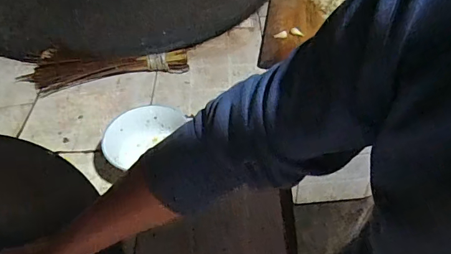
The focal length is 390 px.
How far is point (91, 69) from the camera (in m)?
0.866
